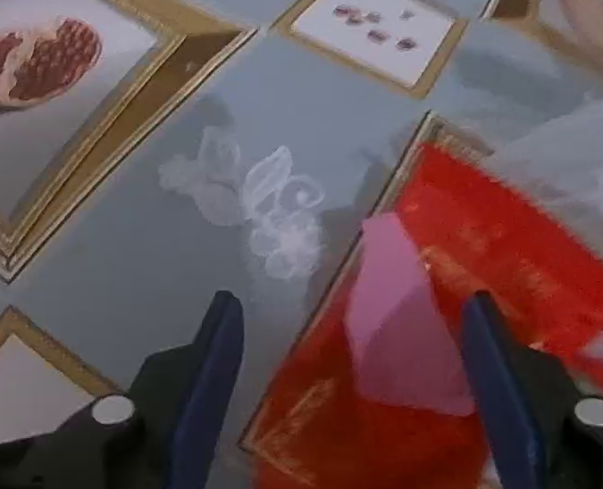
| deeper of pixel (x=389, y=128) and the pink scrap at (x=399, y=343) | Pixel (x=389, y=128). |
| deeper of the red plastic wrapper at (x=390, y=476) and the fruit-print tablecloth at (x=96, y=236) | The fruit-print tablecloth. |
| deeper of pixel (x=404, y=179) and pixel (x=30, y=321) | Pixel (x=404, y=179). |
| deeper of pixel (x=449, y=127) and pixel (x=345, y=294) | Pixel (x=449, y=127). |
